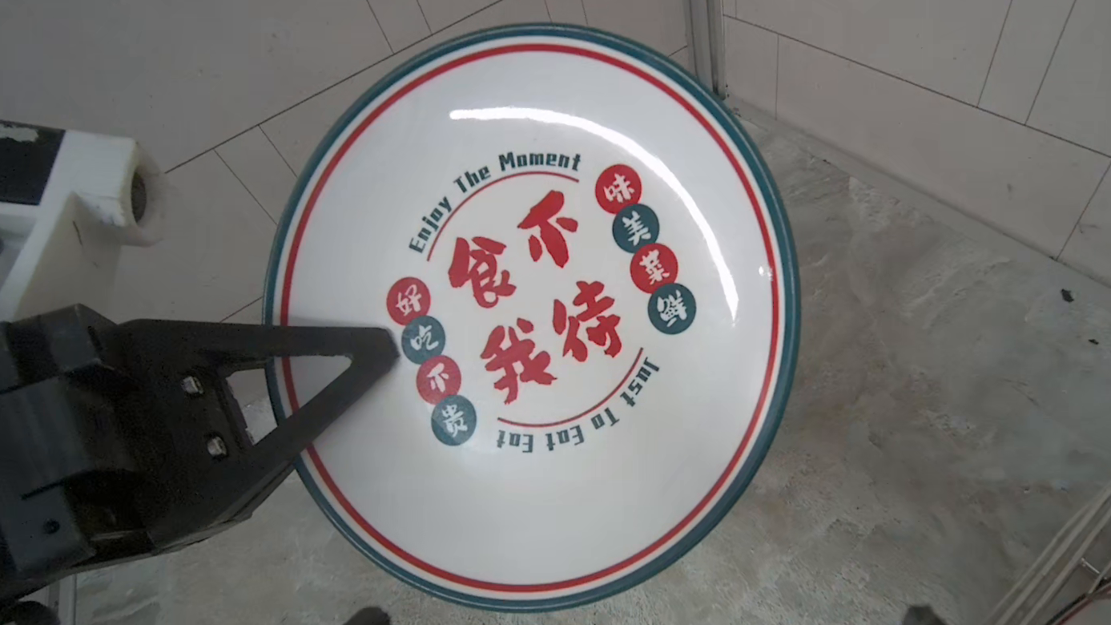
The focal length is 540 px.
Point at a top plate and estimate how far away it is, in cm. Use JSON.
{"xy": [533, 208], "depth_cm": 21.6}
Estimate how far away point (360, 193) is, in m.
0.21
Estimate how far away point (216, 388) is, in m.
0.19
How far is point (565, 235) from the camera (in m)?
0.21
